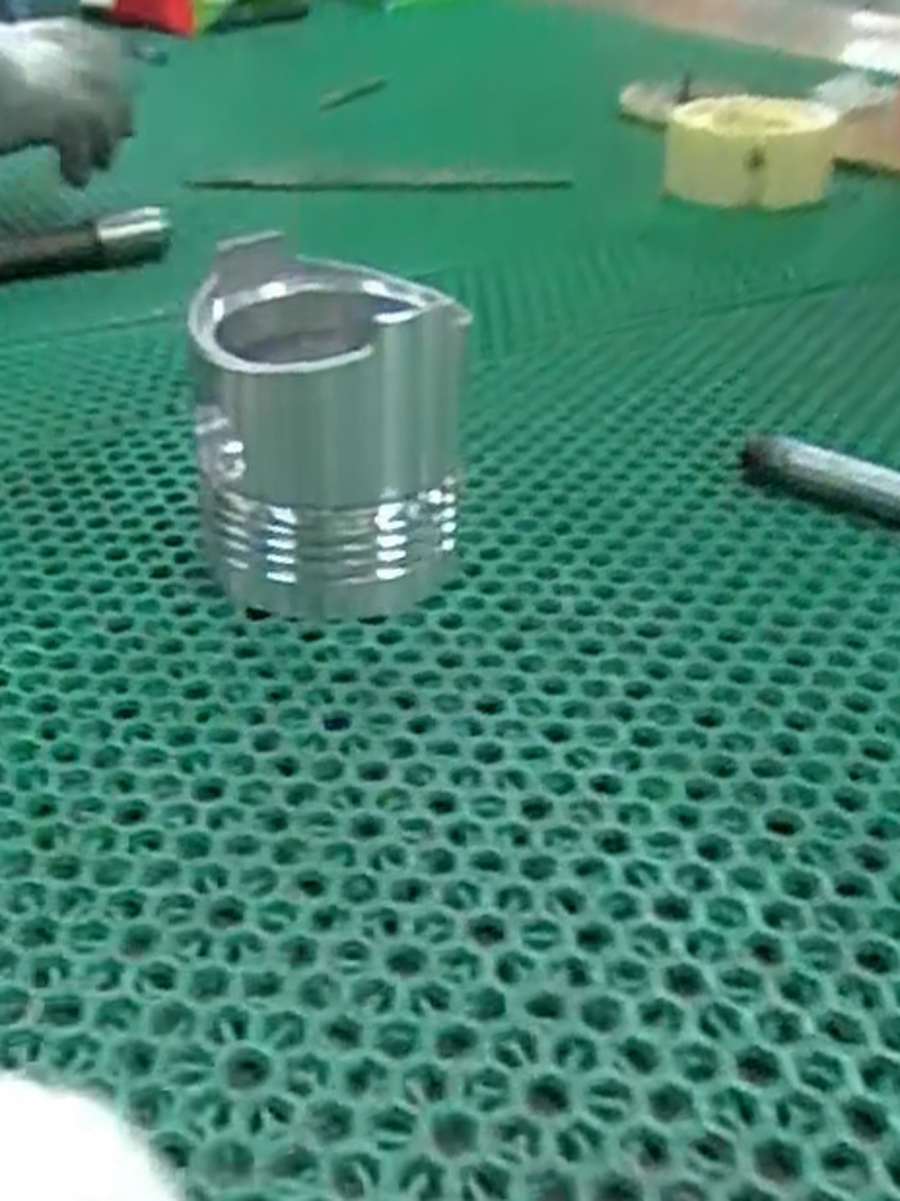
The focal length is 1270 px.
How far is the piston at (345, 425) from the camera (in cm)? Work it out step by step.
Endpoints: (279, 231), (281, 616)
Physical size ≈ 12.1 cm
Apparent size = √((281 − 279)² + (616 − 231)²) = 385 px
Distance = focal length × physical size ÷ apparent size = 1270 × 12.1 ÷ 385 = 39.9 cm
